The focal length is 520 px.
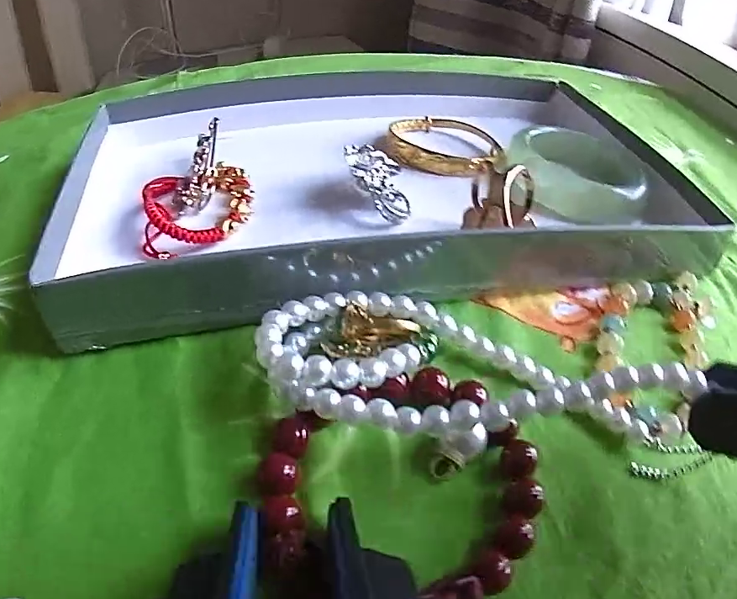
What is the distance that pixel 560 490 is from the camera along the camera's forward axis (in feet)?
0.451

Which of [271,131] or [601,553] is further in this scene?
[271,131]

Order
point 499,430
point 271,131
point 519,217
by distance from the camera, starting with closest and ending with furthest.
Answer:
1. point 499,430
2. point 519,217
3. point 271,131

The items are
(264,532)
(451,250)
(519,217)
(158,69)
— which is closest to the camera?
(264,532)

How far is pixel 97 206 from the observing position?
217 mm

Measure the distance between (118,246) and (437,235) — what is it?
13.0cm

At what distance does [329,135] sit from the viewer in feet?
0.937

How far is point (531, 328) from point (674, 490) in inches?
3.04

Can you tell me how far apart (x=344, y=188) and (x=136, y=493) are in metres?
0.166

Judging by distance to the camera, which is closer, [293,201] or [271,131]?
[293,201]

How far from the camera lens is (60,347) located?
0.154m

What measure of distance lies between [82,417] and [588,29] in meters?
0.704

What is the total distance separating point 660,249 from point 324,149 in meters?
0.174

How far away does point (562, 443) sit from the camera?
0.149m

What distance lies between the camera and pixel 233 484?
131mm

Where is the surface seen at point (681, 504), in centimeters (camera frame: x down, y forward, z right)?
(5.9, 13.5, 10.3)

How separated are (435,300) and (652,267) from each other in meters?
0.105

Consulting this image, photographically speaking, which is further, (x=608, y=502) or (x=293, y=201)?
(x=293, y=201)

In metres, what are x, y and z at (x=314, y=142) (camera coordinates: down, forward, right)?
(-0.087, 0.278, -0.027)

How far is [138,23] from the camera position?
0.860 meters

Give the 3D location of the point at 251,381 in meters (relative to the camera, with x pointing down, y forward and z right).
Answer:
(0.025, 0.157, -0.036)

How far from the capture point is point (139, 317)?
0.156 meters

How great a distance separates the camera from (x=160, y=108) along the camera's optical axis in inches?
10.66
